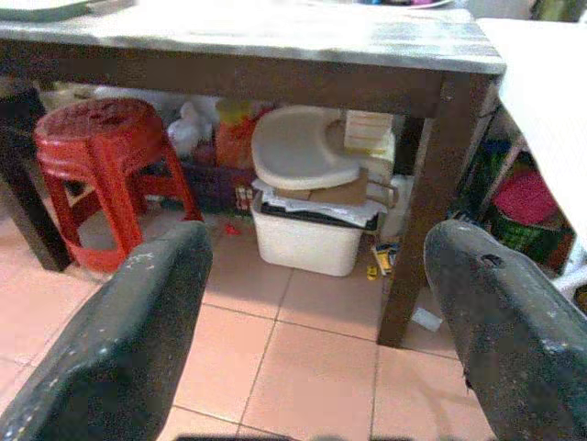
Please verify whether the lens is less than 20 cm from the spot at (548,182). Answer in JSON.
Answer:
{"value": false}
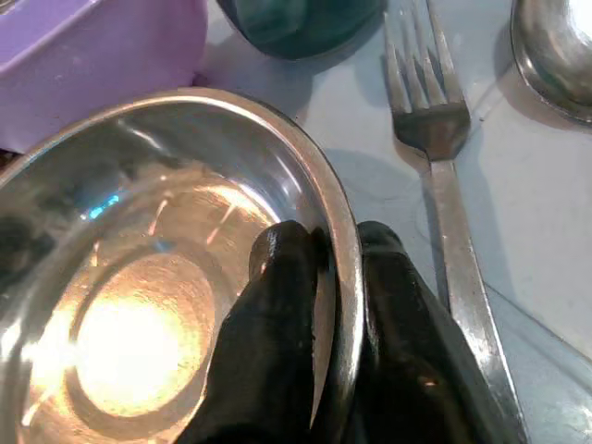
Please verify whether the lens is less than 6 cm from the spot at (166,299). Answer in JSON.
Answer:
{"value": false}
